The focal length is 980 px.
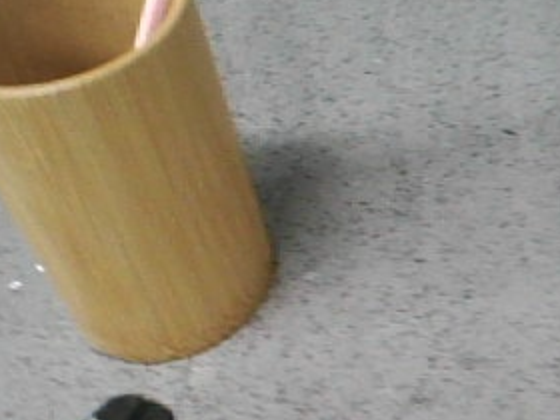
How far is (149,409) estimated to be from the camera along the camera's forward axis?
11.0cm

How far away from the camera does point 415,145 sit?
16.58 inches

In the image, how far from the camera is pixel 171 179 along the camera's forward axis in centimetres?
31.2

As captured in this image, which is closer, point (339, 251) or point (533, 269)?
point (533, 269)

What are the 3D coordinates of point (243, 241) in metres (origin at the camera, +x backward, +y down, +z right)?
(-0.355, 0.011, -0.013)

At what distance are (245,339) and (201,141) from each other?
3.51 inches

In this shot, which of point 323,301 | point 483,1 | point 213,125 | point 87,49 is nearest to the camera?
point 213,125

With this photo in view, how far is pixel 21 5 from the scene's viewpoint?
1.099ft

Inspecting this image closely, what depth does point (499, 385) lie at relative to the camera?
0.333 m

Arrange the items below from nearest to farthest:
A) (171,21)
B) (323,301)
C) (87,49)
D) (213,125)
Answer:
(171,21), (213,125), (87,49), (323,301)

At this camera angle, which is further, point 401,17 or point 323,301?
point 401,17

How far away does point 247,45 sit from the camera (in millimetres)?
492

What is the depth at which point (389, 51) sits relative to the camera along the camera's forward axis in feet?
1.537

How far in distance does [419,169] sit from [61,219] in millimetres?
160

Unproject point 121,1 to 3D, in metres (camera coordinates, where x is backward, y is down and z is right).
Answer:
(-0.337, -0.070, -0.053)

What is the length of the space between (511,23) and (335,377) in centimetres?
20.9

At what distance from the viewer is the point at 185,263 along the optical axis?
33.7 cm

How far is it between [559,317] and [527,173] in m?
0.073

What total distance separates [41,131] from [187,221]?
0.199 feet

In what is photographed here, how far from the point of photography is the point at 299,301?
1.233ft

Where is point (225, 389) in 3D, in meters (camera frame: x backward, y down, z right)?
(-0.356, 0.064, -0.019)

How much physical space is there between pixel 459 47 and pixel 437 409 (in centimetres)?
19.6

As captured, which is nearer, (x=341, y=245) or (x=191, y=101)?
(x=191, y=101)
